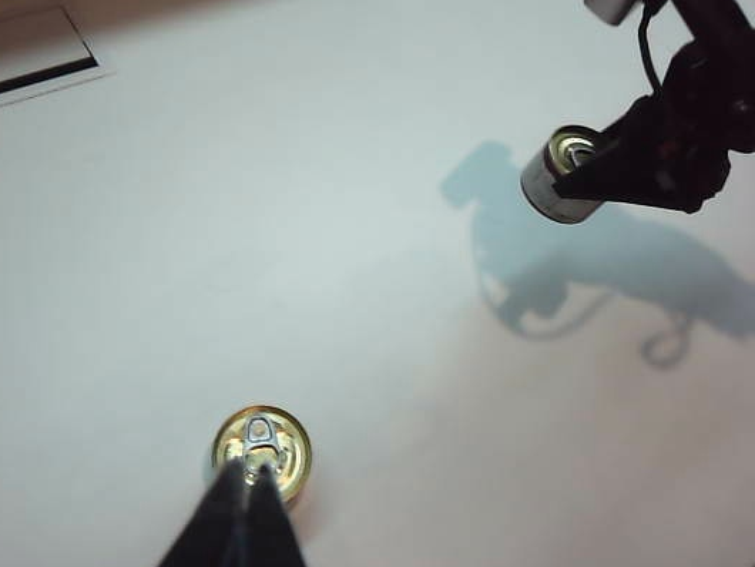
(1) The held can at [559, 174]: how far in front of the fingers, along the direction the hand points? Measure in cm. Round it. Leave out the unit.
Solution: 30
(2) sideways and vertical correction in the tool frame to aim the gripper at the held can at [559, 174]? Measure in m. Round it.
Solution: 0.16 right, 0.08 down
